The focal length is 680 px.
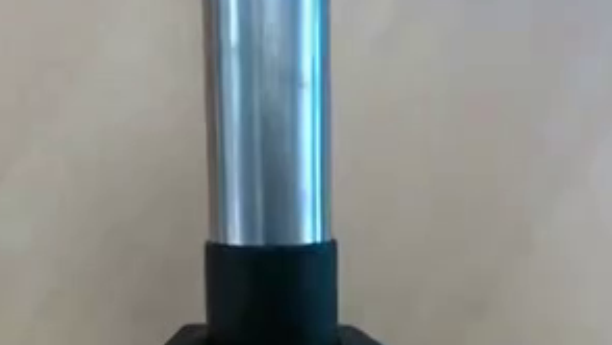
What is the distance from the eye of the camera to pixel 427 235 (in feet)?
0.448

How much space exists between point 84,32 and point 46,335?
0.189ft

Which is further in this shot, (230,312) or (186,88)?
(186,88)

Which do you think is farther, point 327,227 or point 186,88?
point 186,88

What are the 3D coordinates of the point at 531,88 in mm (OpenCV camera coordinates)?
(44, -16, 143)

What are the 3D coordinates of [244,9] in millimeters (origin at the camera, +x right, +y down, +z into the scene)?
(-9, -22, 94)

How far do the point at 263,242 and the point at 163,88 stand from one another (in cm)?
4.8

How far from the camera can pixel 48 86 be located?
0.401ft

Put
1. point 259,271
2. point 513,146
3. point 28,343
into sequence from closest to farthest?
point 259,271
point 28,343
point 513,146

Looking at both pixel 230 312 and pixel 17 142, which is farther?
pixel 17 142

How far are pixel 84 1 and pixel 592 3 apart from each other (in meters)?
0.100

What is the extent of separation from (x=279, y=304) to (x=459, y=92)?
0.222 ft

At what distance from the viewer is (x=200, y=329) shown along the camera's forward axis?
9.9cm

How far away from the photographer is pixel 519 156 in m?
0.142

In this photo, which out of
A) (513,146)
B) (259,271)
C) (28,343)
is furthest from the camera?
(513,146)

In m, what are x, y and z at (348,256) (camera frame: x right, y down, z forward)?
(0.008, 0.017, 0.133)

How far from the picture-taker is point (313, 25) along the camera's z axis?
3.78 inches

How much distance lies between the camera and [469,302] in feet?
0.452

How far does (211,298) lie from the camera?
0.308ft

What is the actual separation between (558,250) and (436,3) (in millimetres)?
55

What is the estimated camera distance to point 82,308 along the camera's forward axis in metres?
0.121

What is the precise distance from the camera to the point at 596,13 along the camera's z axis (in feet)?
0.484
